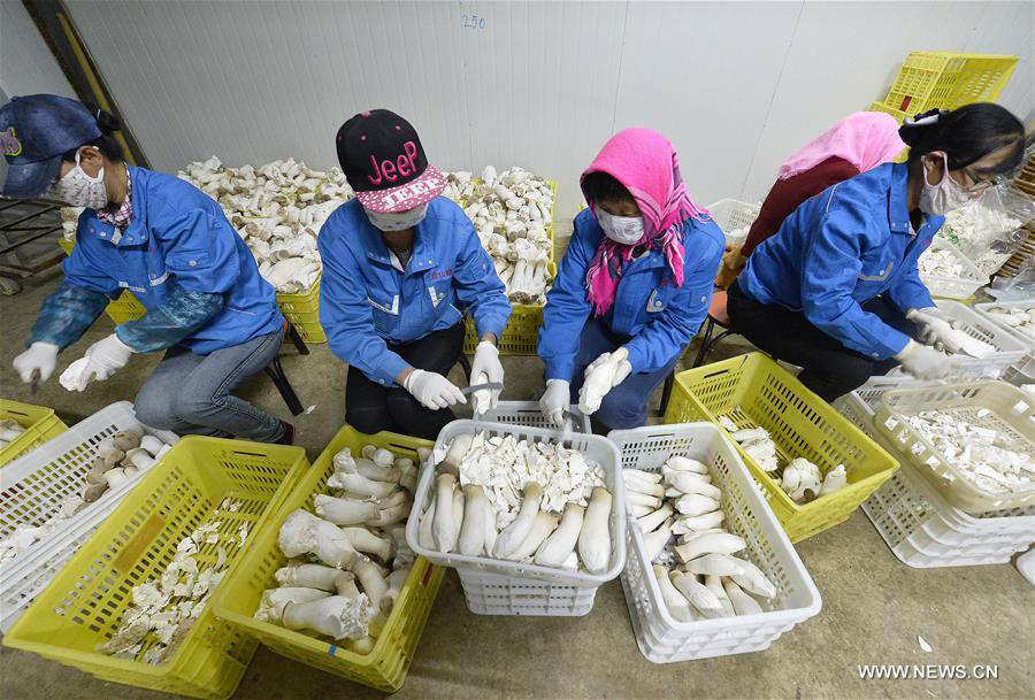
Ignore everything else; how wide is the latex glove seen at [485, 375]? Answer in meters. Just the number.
0.084

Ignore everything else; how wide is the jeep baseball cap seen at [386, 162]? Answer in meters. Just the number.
0.175

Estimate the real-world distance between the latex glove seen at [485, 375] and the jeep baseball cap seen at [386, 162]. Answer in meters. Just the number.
0.581

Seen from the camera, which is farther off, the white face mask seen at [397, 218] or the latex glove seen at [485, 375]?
latex glove

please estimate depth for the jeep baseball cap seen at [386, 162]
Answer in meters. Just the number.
1.006

